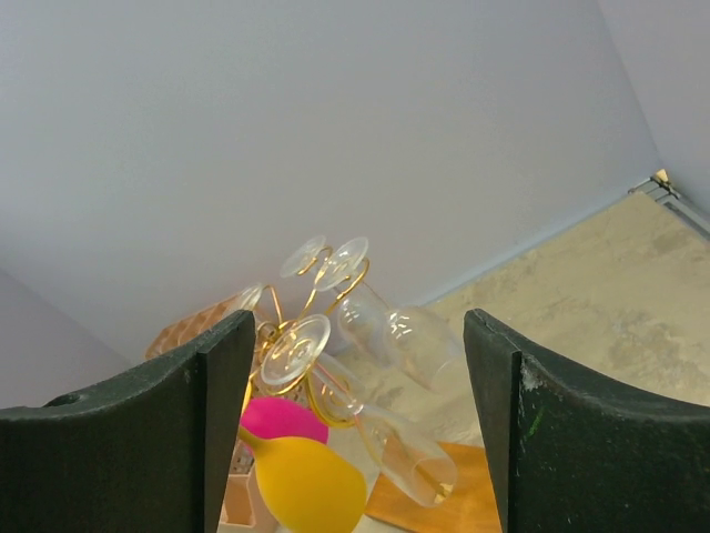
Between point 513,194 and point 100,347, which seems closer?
point 513,194

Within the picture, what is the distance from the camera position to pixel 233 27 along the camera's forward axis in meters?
0.657

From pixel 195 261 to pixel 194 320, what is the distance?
0.123 metres

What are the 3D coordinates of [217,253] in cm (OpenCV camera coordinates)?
(-29.6, -3.8, 89.1)

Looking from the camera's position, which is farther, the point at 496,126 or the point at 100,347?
the point at 100,347

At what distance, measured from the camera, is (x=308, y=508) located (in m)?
0.387

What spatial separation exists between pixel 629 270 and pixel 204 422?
0.684m

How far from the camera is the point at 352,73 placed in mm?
691

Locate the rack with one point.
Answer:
[315,404]

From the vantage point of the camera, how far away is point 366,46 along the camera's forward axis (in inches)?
26.30

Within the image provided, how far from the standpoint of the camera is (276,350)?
36.4cm

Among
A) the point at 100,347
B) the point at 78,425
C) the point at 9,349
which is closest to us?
the point at 78,425

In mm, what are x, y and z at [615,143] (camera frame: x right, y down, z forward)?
(429, -218, 732)

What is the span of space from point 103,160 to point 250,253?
12.26 inches

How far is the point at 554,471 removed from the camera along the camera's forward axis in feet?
0.266

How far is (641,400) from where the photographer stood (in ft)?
0.239

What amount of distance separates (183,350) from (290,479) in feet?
1.063

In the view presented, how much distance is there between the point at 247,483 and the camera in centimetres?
73.1
